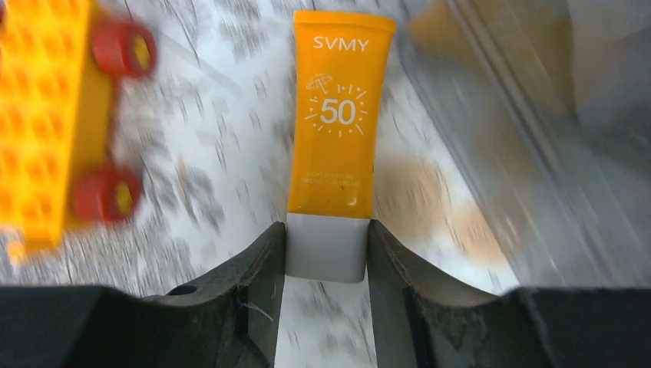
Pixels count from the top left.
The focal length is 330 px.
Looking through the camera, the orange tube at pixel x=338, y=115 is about 0.13 m away.
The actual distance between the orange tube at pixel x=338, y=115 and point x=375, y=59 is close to 0.03 m.
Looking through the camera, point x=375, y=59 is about 0.13 m away.
